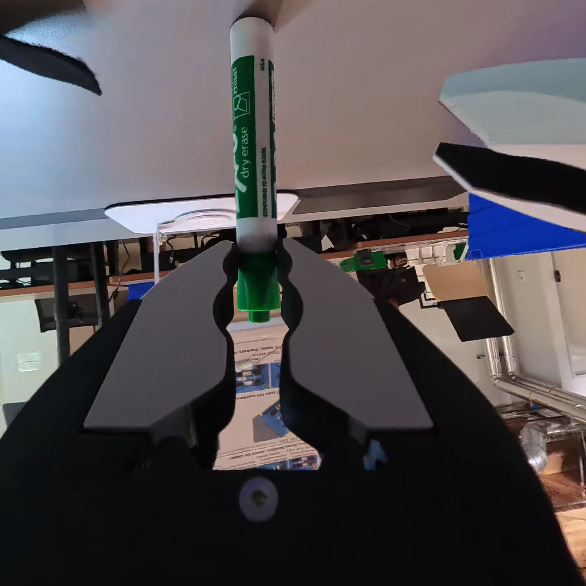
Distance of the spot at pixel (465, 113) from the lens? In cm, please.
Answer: 9.0 centimeters
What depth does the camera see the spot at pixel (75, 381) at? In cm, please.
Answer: 6.9 centimeters
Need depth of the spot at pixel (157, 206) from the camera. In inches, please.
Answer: 13.9 inches
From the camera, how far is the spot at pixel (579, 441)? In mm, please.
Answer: 4237 millimeters
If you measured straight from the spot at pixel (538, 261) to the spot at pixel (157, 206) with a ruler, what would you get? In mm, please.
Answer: 5460 millimeters
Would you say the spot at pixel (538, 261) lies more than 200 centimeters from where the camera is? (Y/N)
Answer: Y
